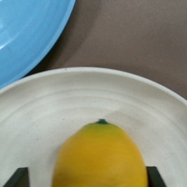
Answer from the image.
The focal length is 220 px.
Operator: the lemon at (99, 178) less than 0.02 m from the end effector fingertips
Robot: No
